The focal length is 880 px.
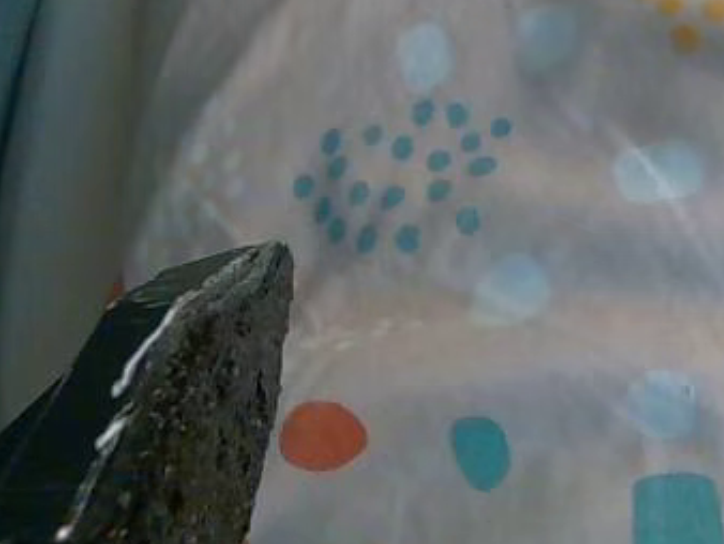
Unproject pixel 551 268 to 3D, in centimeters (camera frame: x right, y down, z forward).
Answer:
(4.5, -0.1, 20.5)

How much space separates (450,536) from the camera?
19.0cm

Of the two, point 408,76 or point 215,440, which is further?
point 408,76

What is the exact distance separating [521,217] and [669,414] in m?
0.063

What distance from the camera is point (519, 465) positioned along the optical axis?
187 mm

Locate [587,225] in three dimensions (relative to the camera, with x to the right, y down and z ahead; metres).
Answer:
(0.054, -0.011, 0.204)

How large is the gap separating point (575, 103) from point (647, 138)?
0.024 meters

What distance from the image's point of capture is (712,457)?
0.555 feet

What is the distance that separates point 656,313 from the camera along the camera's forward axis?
0.616ft

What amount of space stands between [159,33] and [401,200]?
0.490 ft

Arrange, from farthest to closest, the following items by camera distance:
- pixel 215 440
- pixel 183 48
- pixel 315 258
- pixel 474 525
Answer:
pixel 183 48 → pixel 315 258 → pixel 474 525 → pixel 215 440

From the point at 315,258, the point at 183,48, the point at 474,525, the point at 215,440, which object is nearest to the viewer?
the point at 215,440

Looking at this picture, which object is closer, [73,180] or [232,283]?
[232,283]

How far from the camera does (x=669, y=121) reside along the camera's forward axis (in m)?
0.205

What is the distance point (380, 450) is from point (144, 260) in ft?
0.389

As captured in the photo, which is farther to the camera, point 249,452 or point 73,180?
point 73,180

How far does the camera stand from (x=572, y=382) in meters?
0.188

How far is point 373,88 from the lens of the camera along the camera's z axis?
25.7 centimetres

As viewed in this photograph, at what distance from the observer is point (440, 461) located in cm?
19.7

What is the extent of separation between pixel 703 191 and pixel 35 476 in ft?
0.542

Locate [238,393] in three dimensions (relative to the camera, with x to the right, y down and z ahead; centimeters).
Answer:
(-1.3, 1.2, 9.4)

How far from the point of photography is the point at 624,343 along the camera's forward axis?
0.188 meters

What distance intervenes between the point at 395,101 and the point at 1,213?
8.05 inches
